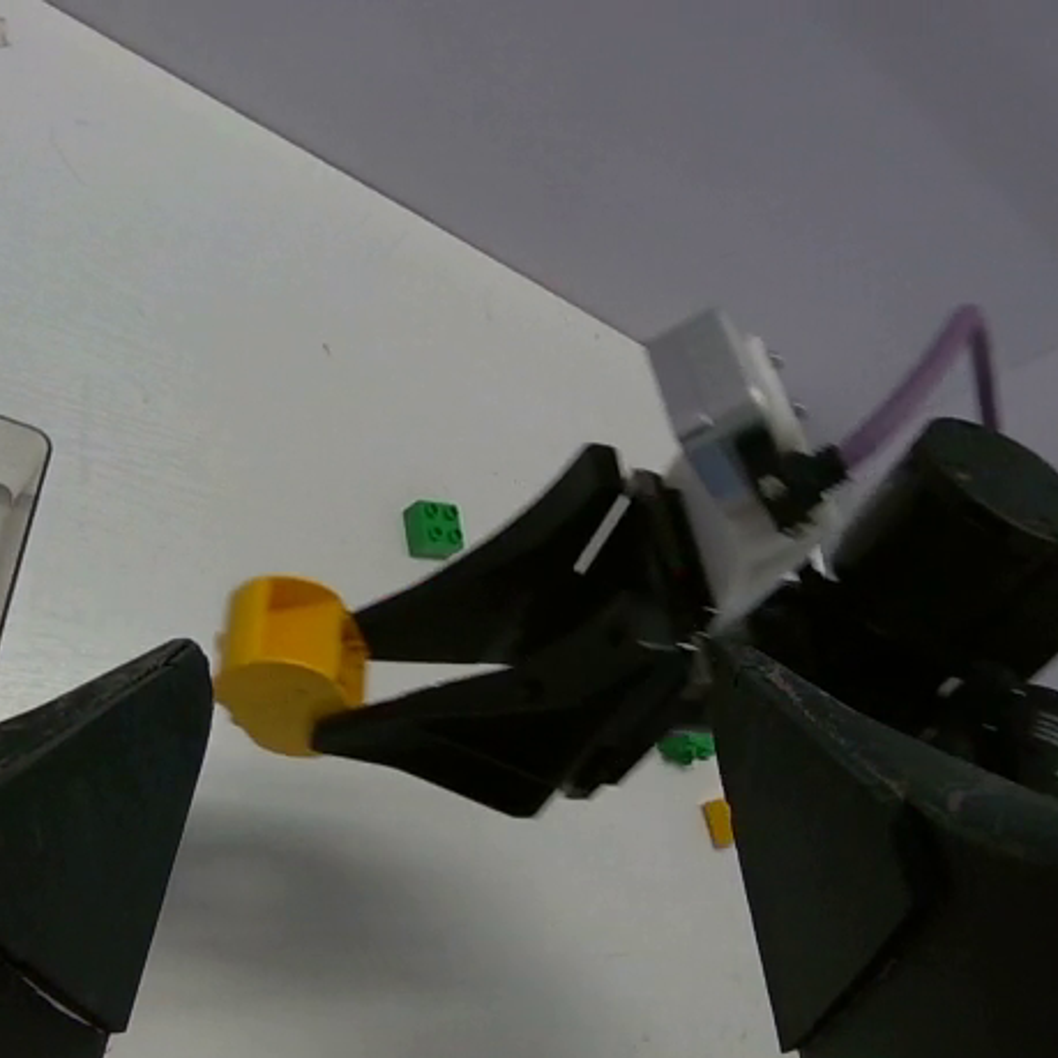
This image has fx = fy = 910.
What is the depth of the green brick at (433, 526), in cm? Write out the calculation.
True size ≈ 3.8 cm
Edge pixels: (433, 501), (433, 558)
Size in the image = 558 - 501 = 57 px
Depth = focal length · true size / size in the image = 910 · 3.8 / 57 = 60.7 cm
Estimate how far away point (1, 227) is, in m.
0.492
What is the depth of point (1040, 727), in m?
0.295
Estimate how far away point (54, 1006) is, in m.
0.098
